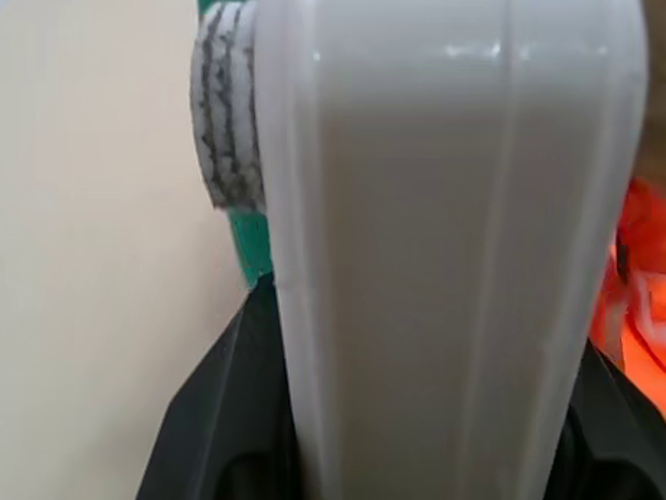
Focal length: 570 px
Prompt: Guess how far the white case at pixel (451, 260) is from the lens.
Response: approx. 0.053 metres

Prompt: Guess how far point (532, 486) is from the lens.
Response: approx. 0.060 metres

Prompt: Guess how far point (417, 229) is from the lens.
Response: approx. 0.053 metres

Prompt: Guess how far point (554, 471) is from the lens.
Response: approx. 0.060 metres

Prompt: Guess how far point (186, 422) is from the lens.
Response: approx. 0.060 metres

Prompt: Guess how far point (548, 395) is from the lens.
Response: approx. 0.056 metres

